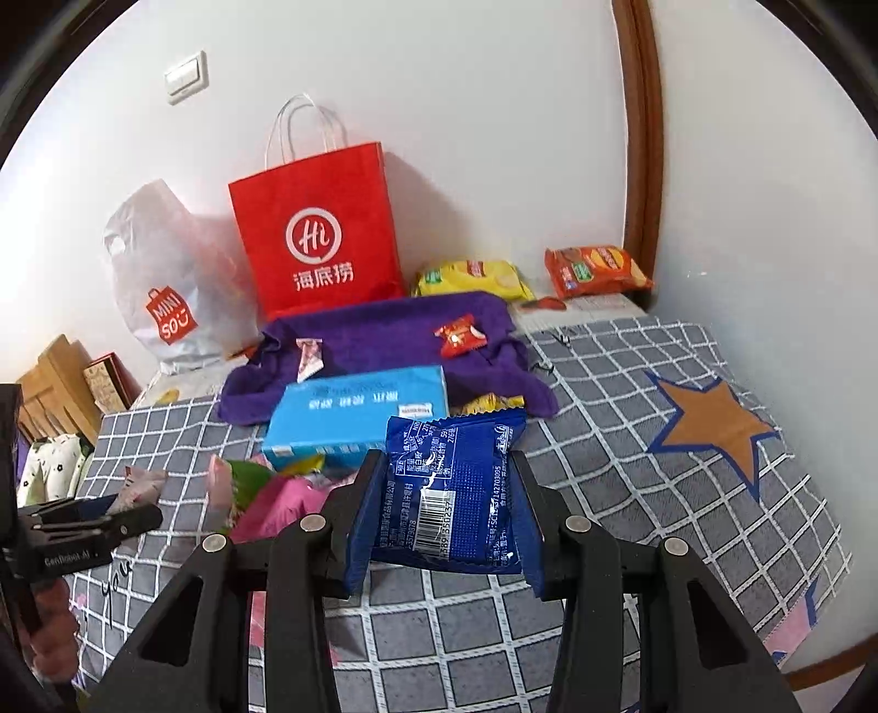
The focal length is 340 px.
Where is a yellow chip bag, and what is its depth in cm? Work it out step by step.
Position in the image: (498, 278)
Endpoints: (418, 276), (523, 282)
Size in pixels = sqrt((523 - 418)^2 + (282 - 276)^2) = 105 px
Physical size: about 16.9 cm
Depth = focal length * physical size / size in pixels = 340 * 16.9 / 105 = 54.7 cm
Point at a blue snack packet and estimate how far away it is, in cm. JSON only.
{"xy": [446, 486], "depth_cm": 10.0}
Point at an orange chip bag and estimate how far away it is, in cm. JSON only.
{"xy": [596, 268], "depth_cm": 53.2}
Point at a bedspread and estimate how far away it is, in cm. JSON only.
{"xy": [422, 639], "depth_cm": 16.0}
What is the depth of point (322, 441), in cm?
24.2
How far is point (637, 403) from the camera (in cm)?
30.9
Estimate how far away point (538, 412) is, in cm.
31.8
